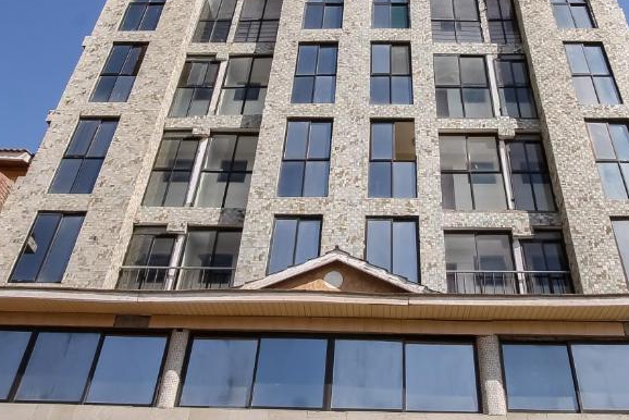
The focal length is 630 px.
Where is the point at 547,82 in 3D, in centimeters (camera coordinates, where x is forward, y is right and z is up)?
(2231, 832, 457)

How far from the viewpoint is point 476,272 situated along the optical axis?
18.9 meters

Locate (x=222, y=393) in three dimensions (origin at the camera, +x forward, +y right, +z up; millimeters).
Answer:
(14538, -2096, -4183)

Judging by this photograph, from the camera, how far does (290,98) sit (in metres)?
22.7

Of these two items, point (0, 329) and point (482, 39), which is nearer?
point (0, 329)

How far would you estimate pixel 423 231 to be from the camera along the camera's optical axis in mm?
19083

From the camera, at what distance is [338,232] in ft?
62.9

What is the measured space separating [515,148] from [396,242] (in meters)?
6.08

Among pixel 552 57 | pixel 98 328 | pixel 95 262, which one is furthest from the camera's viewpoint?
pixel 552 57

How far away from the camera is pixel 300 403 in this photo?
46.9 feet

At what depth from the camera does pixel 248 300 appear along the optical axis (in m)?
14.9

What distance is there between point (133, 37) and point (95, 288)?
12.5 m

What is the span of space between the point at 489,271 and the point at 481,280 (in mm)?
420

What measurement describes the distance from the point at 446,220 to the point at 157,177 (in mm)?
9905

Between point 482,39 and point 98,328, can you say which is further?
point 482,39

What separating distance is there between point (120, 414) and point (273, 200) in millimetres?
8145

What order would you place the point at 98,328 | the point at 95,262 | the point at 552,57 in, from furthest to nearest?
the point at 552,57 > the point at 95,262 > the point at 98,328

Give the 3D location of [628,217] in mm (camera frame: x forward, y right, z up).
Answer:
(19107, 9562, -205)

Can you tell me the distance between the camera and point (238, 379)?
14.7 meters

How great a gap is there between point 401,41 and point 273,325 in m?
13.6

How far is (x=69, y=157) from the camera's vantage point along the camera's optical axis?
21421 millimetres

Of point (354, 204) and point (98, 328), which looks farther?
point (354, 204)

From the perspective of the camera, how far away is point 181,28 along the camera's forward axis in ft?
82.0
